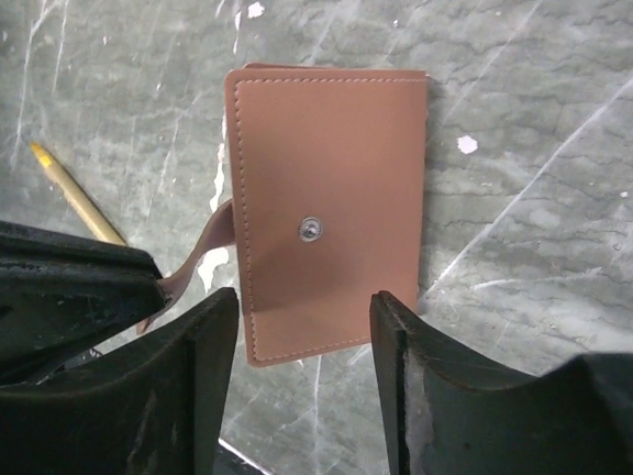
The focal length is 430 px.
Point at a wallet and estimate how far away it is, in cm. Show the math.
Location: (320, 218)
Edge pixels: (286, 361), (299, 67)
Apparent size = √((299 − 286)² + (361 − 67)²) = 294 px
True size ≈ 10.5 cm
Distance = focal length × true size / apparent size = 430 × 10.5 / 294 = 15.4 cm
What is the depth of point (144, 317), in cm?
11.8
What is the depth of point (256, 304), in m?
0.15
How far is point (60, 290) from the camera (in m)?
0.10
